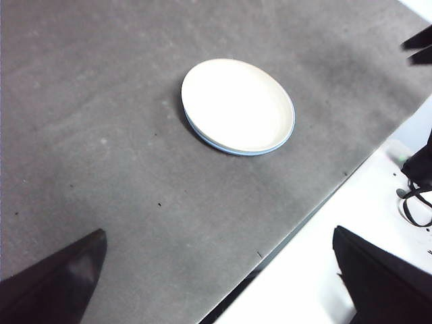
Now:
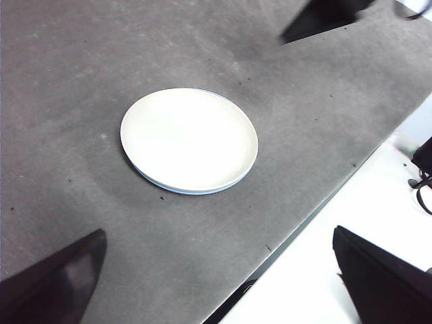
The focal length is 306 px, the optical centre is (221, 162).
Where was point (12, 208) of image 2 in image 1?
[16, 213]
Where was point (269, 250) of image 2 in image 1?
[261, 256]
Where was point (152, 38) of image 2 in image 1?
[152, 38]
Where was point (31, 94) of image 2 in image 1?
[32, 96]
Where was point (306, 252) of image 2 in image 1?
[295, 259]
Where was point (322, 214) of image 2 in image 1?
[312, 222]
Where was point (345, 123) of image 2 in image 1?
[340, 130]
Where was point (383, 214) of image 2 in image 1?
[369, 224]
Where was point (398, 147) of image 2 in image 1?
[389, 156]
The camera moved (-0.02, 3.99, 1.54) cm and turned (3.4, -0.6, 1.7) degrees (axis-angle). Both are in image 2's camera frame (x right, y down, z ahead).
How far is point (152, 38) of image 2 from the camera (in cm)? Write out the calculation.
Same point in image 1: (152, 38)
Lens distortion: small
Corrected for the turn = (152, 38) rotated by (-3.4, 0.6, -1.7) degrees = (154, 61)
Parallax in y = 61 - 38 = 23 px
Pixels from centre = 61 - 162 = -101 px
Depth = (focal length * move down - pixels from centre * move ahead) / parallax = (306 * 3.99 - (-101) * 1.54) / 23 = (1220.94 - (-155.54)) / 23 = 1376.48 / 23 = 59.8 cm
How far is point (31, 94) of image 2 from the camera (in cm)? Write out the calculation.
Same point in image 1: (32, 96)
Lens distortion: small
Corrected for the turn = (32, 96) rotated by (-3.4, 0.6, -1.7) degrees = (37, 121)
Parallax in y = 121 - 94 = 27 px
Pixels from centre = 121 - 162 = -41 px
Depth = (focal length * move down - pixels from centre * move ahead) / parallax = (306 * 3.99 - (-41) * 1.54) / 27 = (1220.94 - (-63.14)) / 27 = 1284.08 / 27 = 47.6 cm
